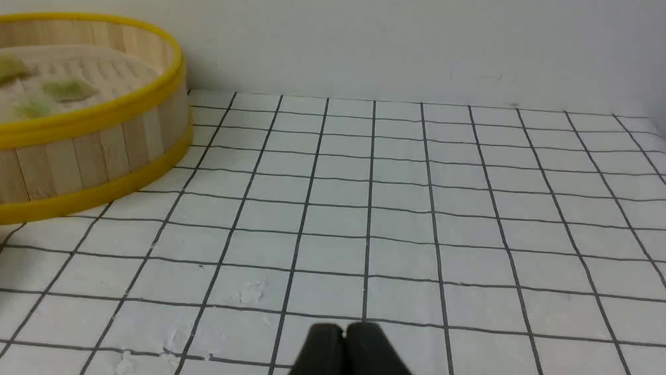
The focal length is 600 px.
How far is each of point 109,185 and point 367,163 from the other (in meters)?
0.202

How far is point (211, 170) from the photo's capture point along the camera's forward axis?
47.5cm

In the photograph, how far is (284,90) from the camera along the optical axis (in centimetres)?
62.1

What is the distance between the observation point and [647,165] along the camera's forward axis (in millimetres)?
515

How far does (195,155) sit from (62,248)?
147mm

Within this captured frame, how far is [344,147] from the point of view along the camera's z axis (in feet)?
1.687

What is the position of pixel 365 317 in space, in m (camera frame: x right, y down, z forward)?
(0.018, 0.074, 0.340)

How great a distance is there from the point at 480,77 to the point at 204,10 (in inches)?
10.84

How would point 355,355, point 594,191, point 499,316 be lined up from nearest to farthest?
point 355,355, point 499,316, point 594,191

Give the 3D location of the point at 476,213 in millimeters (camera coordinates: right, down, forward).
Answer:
(105, 19, 442)

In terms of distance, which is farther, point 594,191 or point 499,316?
point 594,191

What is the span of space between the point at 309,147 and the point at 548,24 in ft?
0.831

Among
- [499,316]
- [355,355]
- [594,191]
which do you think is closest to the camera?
[355,355]

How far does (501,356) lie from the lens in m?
0.319

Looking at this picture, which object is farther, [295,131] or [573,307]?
[295,131]

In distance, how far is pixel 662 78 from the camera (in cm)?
58.9

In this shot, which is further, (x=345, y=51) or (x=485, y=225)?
(x=345, y=51)

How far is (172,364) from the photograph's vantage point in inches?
11.91

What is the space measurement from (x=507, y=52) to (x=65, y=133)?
15.94 inches

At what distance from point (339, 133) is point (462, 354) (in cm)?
26.4

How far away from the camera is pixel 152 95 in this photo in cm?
43.3

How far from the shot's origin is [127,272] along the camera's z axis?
35.9 cm

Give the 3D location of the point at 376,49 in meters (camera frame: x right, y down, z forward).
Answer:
(0.042, -0.134, 0.589)
